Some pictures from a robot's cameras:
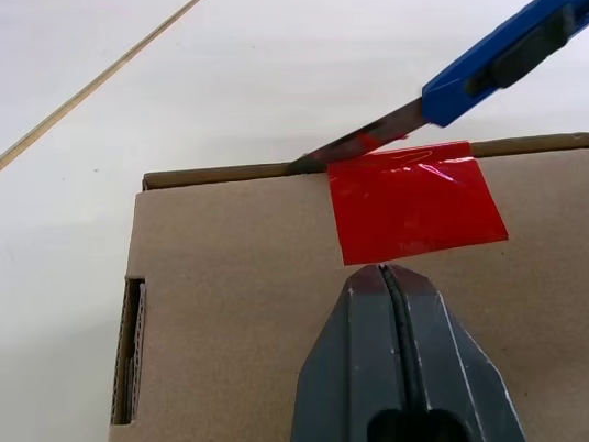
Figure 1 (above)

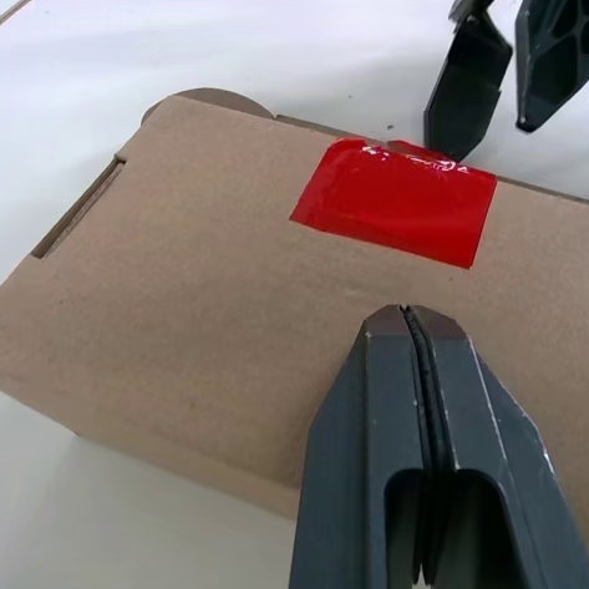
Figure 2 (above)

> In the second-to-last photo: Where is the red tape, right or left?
right
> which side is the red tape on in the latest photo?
right
